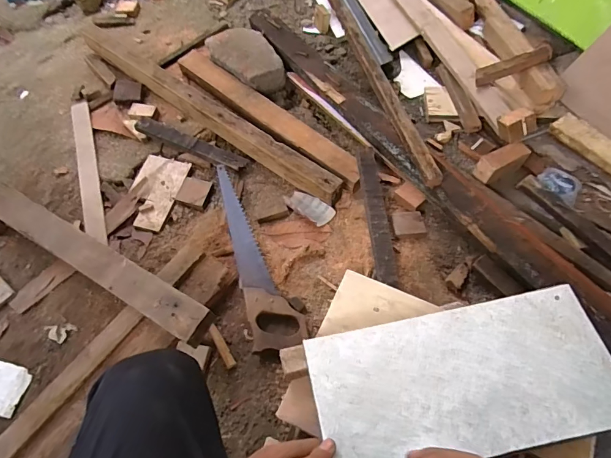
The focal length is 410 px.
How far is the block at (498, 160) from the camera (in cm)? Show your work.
Edges: (473, 175), (530, 149)
True span ≈ 12.7 cm
Span in pixels = sqrt((530 - 473)^2 + (175 - 149)^2) = 63 px
Depth = focal length * true span / span in pixels = 410 * 12.7 / 63 = 82.7 cm
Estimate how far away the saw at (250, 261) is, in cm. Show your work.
Edges: (222, 165), (260, 352)
True span ≈ 36.0 cm
Span in pixels = sqrt((260 - 222)^2 + (352 - 165)^2) = 191 px
Depth = focal length * true span / span in pixels = 410 * 36.0 / 191 = 77.3 cm
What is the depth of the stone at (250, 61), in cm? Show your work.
Edges: (211, 36), (283, 87)
True span ≈ 21.9 cm
Span in pixels = sqrt((283 - 211)^2 + (87 - 36)^2) = 88 px
Depth = focal length * true span / span in pixels = 410 * 21.9 / 88 = 102.0 cm
